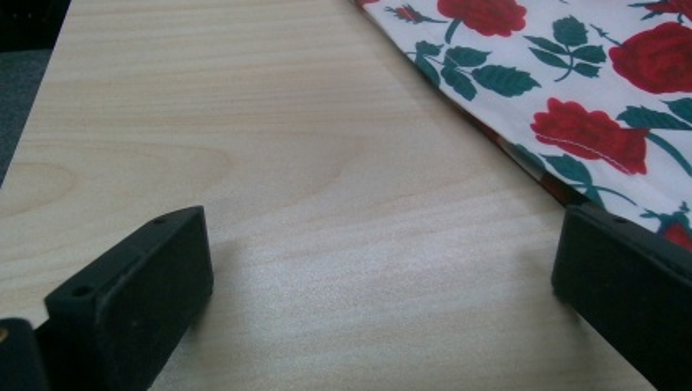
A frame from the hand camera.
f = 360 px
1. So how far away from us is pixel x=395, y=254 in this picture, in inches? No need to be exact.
4 inches
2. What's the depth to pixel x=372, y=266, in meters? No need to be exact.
0.10 meters
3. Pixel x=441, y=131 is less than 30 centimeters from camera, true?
yes
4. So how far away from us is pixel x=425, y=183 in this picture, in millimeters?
111 millimeters
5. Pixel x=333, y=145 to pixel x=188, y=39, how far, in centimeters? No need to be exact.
8 centimeters
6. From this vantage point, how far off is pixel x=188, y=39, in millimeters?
141 millimeters
